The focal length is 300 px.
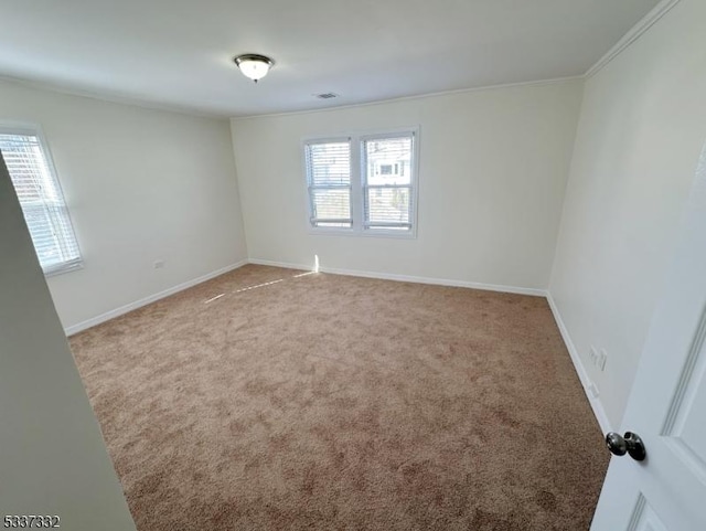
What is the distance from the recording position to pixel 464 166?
11.8 ft

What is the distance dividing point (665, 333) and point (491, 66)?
2722 mm

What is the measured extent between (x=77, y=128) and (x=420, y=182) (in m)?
3.71

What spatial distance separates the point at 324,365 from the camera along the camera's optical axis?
98.9 inches

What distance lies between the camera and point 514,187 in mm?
3463

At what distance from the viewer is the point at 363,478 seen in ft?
5.16

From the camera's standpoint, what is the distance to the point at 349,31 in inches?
72.4

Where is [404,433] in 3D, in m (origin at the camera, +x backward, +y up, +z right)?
(-1.84, -1.02, 0.31)

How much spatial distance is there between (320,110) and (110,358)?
366 centimetres

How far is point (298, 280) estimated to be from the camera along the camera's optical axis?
14.7 ft

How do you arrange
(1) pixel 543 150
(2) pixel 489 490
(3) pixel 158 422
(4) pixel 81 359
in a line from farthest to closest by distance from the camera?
(1) pixel 543 150 → (4) pixel 81 359 → (3) pixel 158 422 → (2) pixel 489 490

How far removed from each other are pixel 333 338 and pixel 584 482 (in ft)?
6.51

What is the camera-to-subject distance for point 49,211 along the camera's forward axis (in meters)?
2.89

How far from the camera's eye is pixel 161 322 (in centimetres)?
330

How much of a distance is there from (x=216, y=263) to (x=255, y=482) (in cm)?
379

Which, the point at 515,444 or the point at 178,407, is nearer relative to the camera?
the point at 515,444

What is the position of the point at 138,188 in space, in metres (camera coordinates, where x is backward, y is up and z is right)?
(-3.60, 0.92, -2.55)

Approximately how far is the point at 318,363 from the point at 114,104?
11.5 feet

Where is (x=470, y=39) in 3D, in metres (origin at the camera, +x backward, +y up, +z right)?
(-1.99, 1.49, 0.77)

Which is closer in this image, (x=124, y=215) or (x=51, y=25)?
(x=51, y=25)

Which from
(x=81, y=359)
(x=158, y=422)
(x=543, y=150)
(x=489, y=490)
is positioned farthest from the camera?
(x=543, y=150)

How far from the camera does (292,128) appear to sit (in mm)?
4344

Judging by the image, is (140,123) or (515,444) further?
(140,123)
